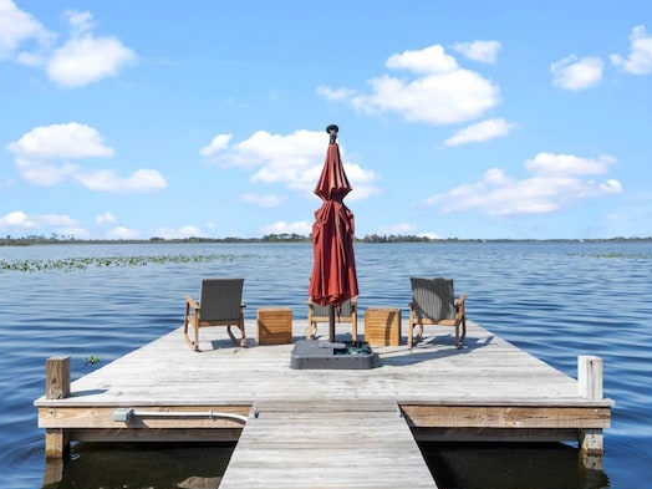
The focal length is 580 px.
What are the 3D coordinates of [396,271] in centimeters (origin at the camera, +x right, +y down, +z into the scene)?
(464, 182, 3854)

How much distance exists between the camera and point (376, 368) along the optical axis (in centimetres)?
721

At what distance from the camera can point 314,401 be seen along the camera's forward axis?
5616 mm

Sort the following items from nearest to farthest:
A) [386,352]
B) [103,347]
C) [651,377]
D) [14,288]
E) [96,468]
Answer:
[96,468]
[386,352]
[651,377]
[103,347]
[14,288]

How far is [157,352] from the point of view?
326 inches

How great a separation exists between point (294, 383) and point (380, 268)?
37342mm

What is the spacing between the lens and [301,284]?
1086 inches

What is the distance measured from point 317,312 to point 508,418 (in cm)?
359

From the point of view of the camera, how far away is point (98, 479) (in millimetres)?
5784

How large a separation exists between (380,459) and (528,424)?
7.28 feet

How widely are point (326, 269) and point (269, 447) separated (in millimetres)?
2857

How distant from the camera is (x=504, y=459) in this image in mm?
6255

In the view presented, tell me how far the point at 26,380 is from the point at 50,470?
442 cm

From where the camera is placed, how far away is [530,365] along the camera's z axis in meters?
7.51

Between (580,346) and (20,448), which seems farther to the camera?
(580,346)

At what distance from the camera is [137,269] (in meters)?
40.0

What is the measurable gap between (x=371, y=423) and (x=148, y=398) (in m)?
2.31

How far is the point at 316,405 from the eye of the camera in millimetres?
5549

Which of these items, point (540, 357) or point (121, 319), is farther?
point (121, 319)

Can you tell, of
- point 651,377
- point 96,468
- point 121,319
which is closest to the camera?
point 96,468

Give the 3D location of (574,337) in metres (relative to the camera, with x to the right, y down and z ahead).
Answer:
(5.78, 2.17, 13.56)

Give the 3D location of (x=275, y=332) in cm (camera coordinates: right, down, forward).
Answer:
(-76, 133, 879)
